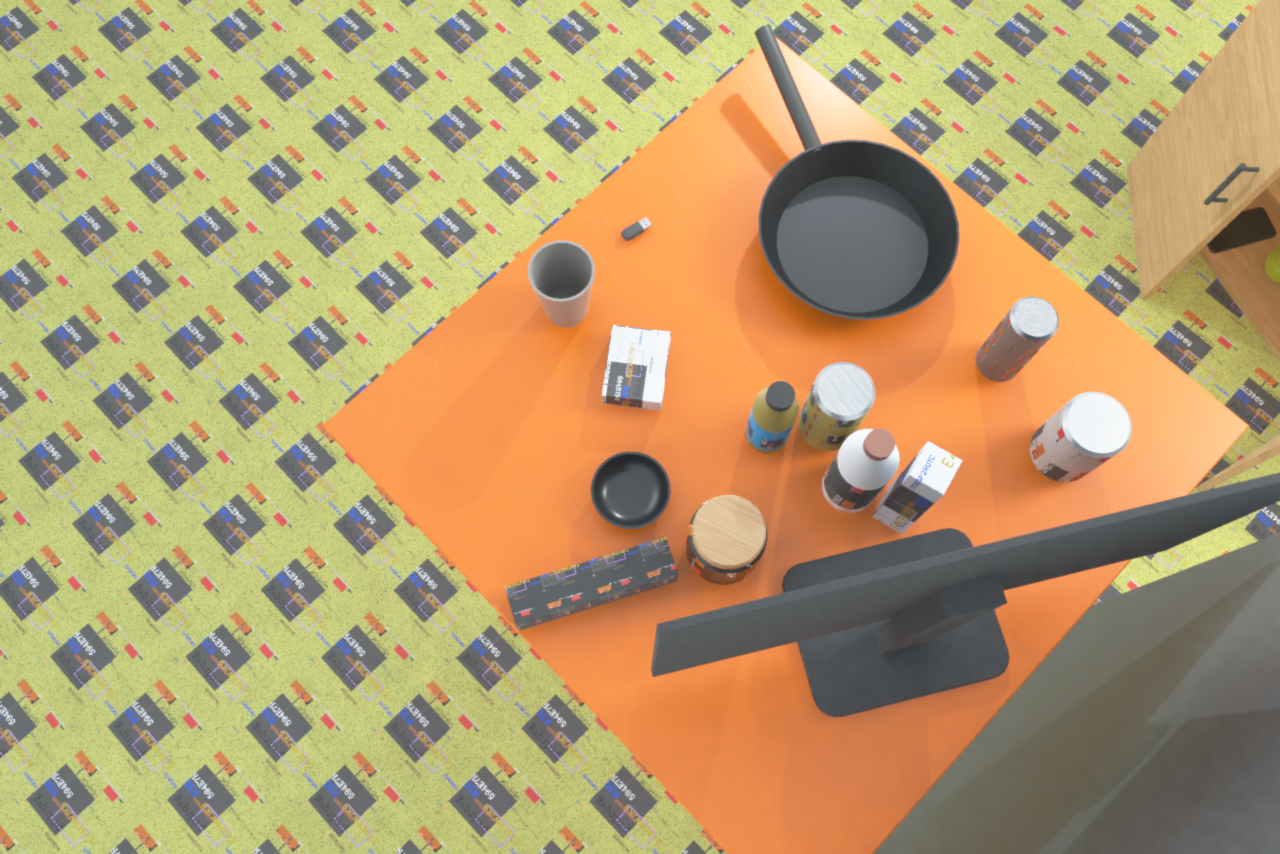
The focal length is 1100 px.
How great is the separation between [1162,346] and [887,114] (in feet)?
2.440

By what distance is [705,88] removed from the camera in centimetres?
238.9

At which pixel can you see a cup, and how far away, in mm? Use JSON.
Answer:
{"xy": [562, 280], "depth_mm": 1315}

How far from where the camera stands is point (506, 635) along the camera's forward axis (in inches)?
79.85

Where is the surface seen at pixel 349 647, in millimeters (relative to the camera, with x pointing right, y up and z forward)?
(-533, -405, 2021)

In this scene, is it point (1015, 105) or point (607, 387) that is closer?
point (607, 387)

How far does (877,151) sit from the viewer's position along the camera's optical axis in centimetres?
135.3

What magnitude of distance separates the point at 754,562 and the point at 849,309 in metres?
0.355

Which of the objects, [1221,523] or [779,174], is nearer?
[1221,523]

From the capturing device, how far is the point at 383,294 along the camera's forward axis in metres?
2.237

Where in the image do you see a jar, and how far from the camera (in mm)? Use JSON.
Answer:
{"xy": [726, 539], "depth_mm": 1146}

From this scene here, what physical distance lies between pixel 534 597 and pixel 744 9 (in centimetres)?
172.5

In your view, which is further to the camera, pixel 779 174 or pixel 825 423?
pixel 779 174

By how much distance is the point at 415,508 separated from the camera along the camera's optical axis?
1.252 m

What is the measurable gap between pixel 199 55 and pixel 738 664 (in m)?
1.940

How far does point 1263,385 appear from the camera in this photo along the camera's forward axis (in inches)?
85.97

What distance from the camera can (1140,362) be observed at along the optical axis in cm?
130.9

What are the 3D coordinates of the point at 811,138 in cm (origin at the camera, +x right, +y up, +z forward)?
(21.0, 35.3, 134.8)

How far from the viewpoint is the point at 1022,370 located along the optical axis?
1.306 meters
